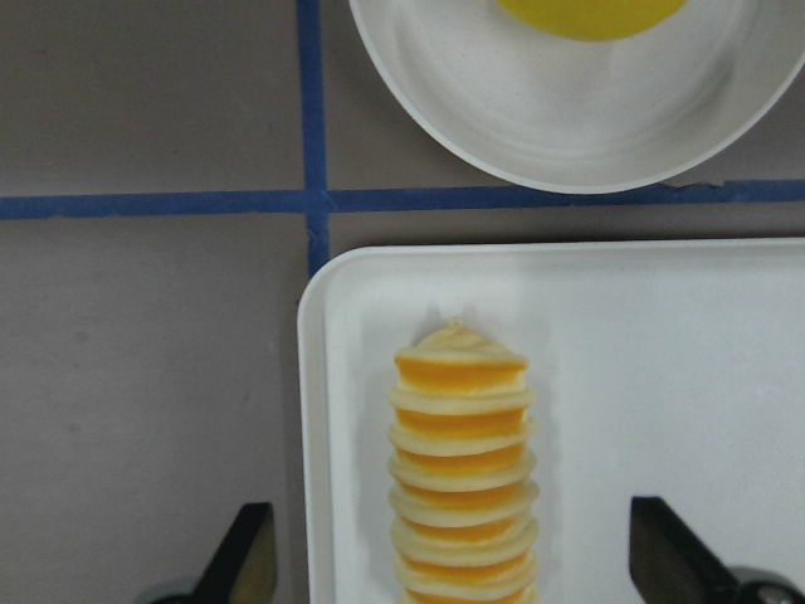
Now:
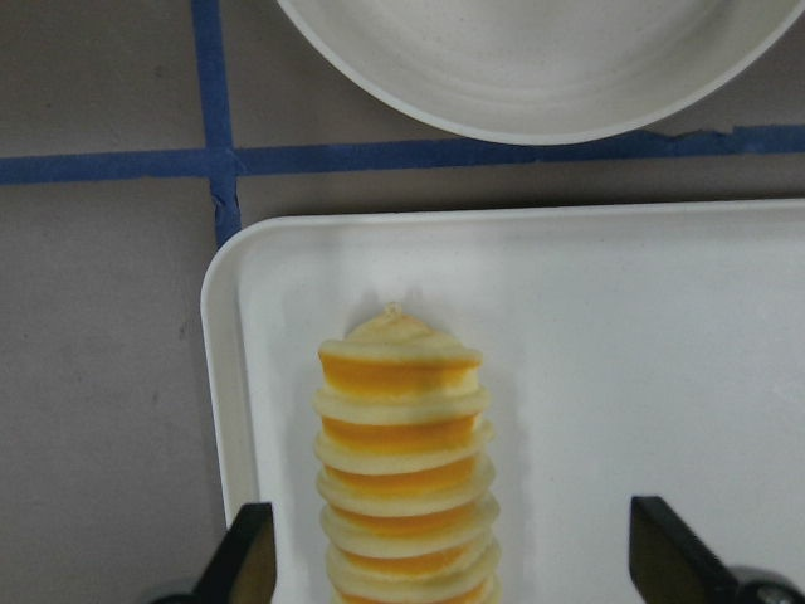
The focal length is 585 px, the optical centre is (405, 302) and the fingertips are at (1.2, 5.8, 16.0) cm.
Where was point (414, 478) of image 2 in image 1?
[477, 458]
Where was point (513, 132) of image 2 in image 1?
[554, 182]
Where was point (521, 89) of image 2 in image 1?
[561, 149]
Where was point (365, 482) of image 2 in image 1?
[436, 462]
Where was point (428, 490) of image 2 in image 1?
[487, 469]
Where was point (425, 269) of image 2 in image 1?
[479, 291]
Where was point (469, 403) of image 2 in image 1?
[520, 399]
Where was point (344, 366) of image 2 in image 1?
[420, 368]
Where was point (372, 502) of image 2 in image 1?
[441, 480]
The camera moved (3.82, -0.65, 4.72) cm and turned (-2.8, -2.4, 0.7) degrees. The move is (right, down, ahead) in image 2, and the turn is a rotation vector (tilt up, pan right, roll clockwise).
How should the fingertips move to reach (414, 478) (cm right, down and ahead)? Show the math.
In image 1: (477, 458)
Lens distortion: small
With the camera's turn undone = (477, 458) rotated by (2.8, 2.4, -0.7) degrees = (503, 428)
Disparity in x = 503 - 414 = 89 px
Pixels from centre = 503 - 405 = 98 px
Depth = (focal length × move right - pixels from centre × move ahead) / disparity = (585 × 3.82 - 98 × 4.72) / 89 = (2234.7 - 462.56) / 89 = 1772.14 / 89 = 19.9 cm
Right of the camera = (x - centre x) × depth / focal length = (414 - 405) × 19.9 / 585 = 0.3 cm
Down from the camera = (y - centre y) × depth / focal length = (478 - 302) × 19.9 / 585 = 6.0 cm
Offset = (right, down, depth) - fingertips = (0.3, 6.0, 19.9) - (1.2, 5.8, 16.0) = (-0.9, 0.2, 3.9) cm
Between the fingers? no
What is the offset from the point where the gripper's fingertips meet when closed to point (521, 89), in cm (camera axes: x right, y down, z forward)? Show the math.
In image 1: (561, 149)
Lens distortion: small
With the camera's turn undone = (561, 149) rotated by (2.8, 2.4, -0.7) degrees = (588, 114)
Disparity in x = 588 - 521 = 67 px
Pixels from centre = 588 - 405 = 183 px
Depth = (focal length × move right - pixels from centre × move ahead) / disparity = (585 × 3.82 - 183 × 4.72) / 67 = (2234.7 - 863.76) / 67 = 1370.94 / 67 = 20.5 cm
Right of the camera = (x - centre x) × depth / focal length = (521 - 405) × 20.5 / 585 = 4.1 cm
Down from the camera = (y - centre y) × depth / focal length = (89 - 302) × 20.5 / 585 = -7.5 cm
Offset = (right, down, depth) - fingertips = (4.1, -7.5, 20.5) - (1.2, 5.8, 16.0) = (2.9, -13.3, 4.5) cm
Between the fingers? no
